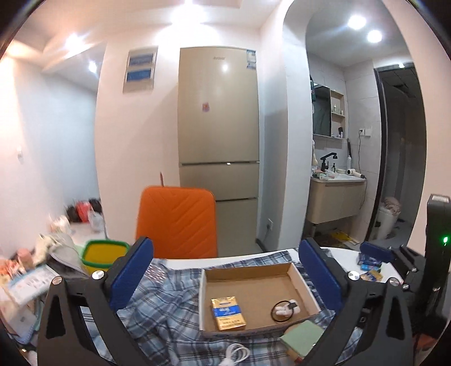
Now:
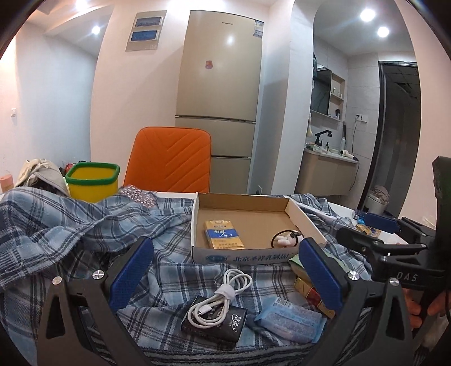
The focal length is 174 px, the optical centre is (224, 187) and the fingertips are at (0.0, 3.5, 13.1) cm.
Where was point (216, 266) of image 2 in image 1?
[221, 343]
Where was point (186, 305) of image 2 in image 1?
out of view
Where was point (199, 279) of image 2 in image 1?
[208, 351]
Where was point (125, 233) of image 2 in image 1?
[145, 317]
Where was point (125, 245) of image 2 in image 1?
[147, 330]
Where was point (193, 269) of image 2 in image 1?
[203, 345]
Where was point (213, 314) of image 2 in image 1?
out of view
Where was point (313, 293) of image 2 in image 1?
[299, 359]
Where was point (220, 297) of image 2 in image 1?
out of view
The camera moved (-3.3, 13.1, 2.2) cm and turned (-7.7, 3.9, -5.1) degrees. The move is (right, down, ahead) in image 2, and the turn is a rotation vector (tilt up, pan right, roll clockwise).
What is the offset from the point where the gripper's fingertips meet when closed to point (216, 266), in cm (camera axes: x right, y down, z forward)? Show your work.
Same point in image 1: (221, 343)
Lens distortion: too large to triangulate
Depth ≈ 22.2 cm
Right of the camera ≈ -1.1 cm
Down from the camera ≈ 10.8 cm
Offset = (right, down, depth) - fingertips = (-1.1, 10.8, 22.2) - (0.0, 3.5, 13.1) = (-1.1, 7.3, 9.1) cm
Between the fingers? no
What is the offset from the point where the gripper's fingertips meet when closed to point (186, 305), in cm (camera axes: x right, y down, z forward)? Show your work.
Same point in image 1: out of view, so can't triangulate
Depth ≈ 16.5 cm
Right of the camera ≈ -4.4 cm
Down from the camera ≈ 13.7 cm
Offset = (right, down, depth) - fingertips = (-4.4, 13.7, 16.5) - (0.0, 3.5, 13.1) = (-4.4, 10.2, 3.4) cm
Between the fingers? no
